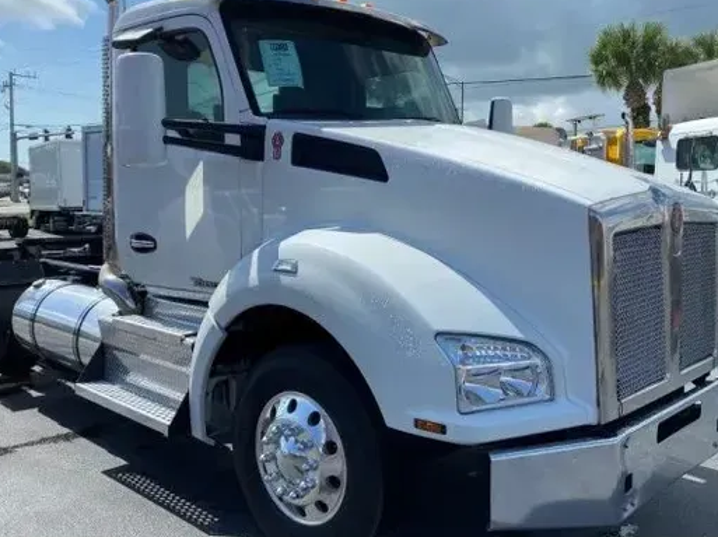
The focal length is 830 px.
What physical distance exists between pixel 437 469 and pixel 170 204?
2.09 m

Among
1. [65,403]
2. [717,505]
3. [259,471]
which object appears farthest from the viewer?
[65,403]

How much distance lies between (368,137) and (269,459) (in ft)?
5.06

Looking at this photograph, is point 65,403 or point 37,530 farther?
point 65,403

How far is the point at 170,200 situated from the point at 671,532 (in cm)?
322

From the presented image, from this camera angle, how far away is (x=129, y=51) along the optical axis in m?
4.96

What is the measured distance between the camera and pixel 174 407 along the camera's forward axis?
14.8 feet

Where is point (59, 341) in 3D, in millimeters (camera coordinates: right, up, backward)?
(-2125, -521, -5866)

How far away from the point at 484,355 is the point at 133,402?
7.73 feet

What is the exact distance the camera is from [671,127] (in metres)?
11.4

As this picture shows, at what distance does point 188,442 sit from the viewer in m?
5.68

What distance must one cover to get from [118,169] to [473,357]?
9.46 feet

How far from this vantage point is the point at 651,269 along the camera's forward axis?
3.57 m

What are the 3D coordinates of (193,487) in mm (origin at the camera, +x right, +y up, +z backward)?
(-960, -1271, -4839)

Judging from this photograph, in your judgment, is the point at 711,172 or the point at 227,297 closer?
the point at 227,297

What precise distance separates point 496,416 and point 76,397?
4.75 m

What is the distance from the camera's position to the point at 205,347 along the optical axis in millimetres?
4060

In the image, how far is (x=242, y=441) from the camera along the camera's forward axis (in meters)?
3.90

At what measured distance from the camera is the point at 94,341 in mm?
5404

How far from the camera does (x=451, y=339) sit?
10.4 feet

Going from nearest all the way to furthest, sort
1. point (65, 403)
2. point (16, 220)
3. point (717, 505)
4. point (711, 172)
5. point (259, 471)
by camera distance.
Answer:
point (259, 471) < point (717, 505) < point (65, 403) < point (711, 172) < point (16, 220)

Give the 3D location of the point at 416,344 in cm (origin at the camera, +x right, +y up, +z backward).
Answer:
(21, -29, -315)
